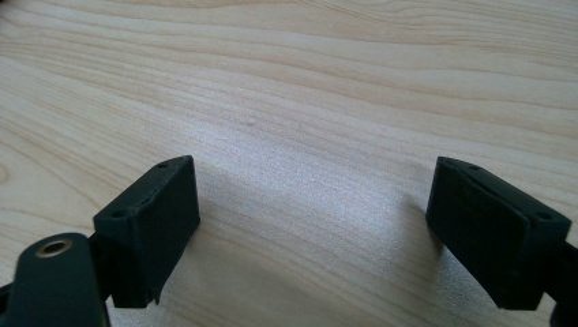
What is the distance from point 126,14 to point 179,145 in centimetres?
8.7

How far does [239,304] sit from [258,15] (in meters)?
0.133

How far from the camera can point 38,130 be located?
118 mm

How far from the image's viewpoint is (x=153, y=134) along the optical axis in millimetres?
118

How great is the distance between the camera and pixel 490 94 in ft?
0.422

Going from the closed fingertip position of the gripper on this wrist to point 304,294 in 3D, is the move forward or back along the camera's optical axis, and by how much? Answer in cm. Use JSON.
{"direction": "back", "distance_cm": 2.1}

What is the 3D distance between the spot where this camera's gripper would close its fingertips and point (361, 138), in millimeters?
27

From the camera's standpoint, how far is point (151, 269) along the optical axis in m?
0.065

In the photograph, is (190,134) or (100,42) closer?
(190,134)

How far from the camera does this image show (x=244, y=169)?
0.111 meters

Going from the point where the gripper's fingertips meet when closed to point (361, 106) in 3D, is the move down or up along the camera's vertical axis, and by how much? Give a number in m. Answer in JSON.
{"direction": "up", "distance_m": 0.030}

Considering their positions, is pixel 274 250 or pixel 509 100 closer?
pixel 274 250

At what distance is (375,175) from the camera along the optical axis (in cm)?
11.0

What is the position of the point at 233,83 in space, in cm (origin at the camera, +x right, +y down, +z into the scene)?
(-2.4, -3.5, 13.0)

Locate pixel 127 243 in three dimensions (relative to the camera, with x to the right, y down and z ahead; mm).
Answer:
(-33, 16, 60)

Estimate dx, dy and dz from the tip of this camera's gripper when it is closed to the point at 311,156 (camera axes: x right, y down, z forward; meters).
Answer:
(0.000, -0.009, 0.001)

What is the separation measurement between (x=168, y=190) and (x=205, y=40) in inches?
3.79

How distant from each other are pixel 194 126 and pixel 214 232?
4.5cm

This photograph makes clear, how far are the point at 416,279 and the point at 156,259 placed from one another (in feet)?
0.254

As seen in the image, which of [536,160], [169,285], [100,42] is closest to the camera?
[169,285]

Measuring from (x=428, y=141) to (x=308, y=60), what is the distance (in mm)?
63

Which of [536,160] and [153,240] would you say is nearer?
[153,240]

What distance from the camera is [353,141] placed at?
0.384ft

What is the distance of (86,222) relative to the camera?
0.332 ft

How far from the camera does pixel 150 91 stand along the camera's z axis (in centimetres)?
12.7

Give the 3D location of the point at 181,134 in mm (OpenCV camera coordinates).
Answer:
(-42, -12, 118)

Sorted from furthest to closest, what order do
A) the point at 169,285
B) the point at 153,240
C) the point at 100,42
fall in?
the point at 100,42
the point at 169,285
the point at 153,240
